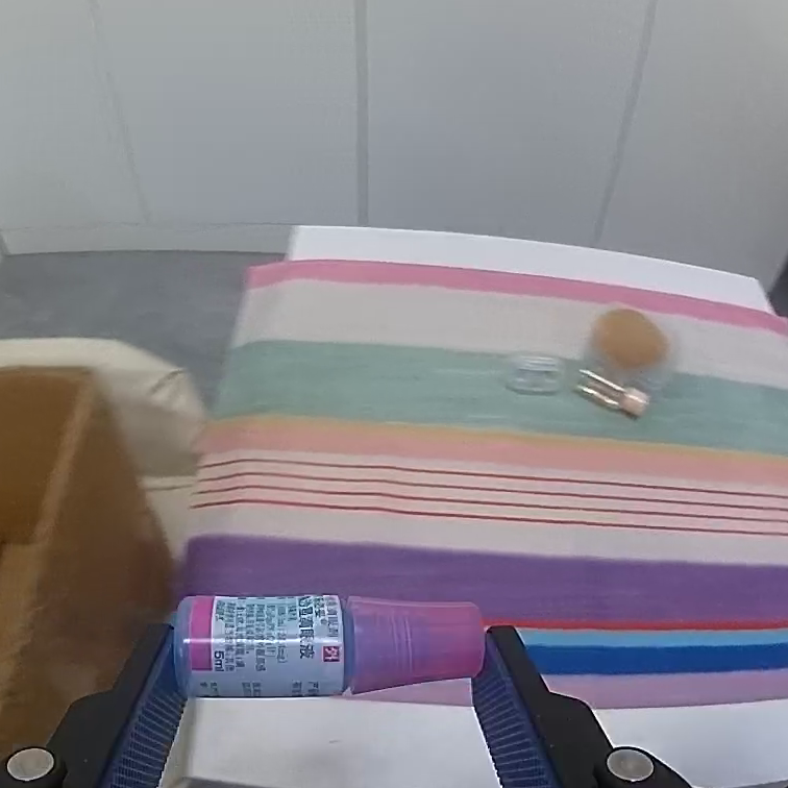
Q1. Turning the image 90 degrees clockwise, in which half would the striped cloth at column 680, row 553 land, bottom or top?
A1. bottom

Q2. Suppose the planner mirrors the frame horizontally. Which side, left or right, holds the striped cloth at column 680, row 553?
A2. left

